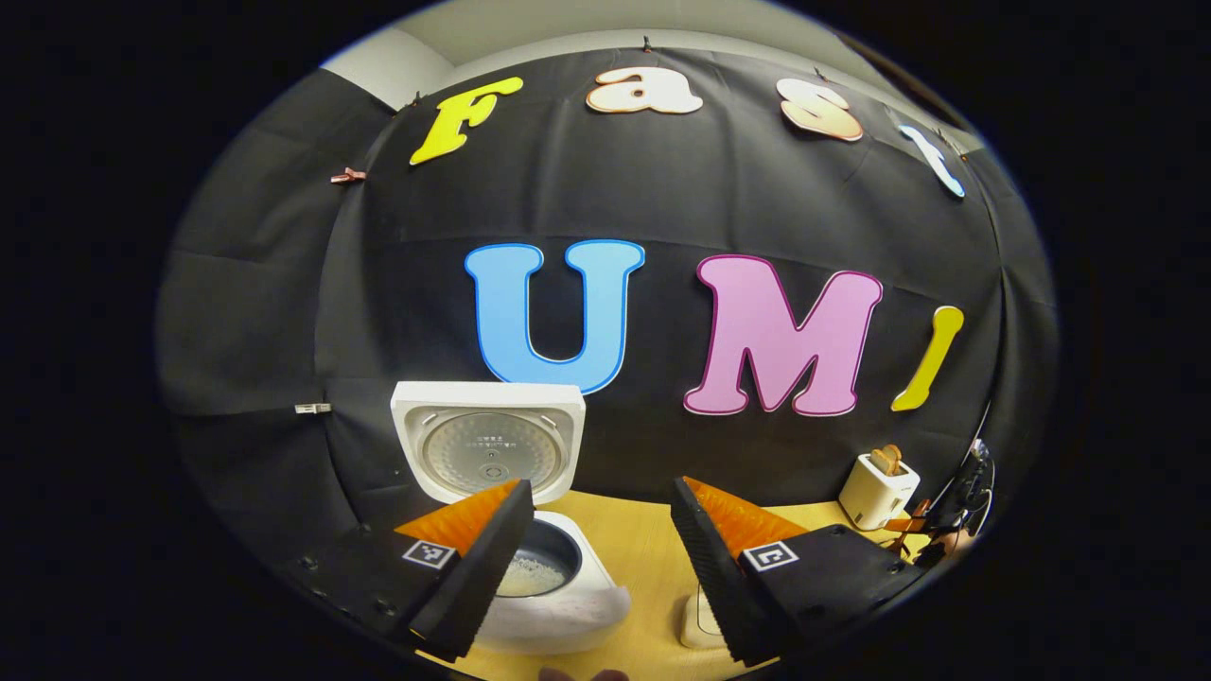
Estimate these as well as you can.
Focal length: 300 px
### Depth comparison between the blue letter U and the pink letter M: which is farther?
the blue letter U

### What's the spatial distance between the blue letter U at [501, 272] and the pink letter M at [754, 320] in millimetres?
453 millimeters

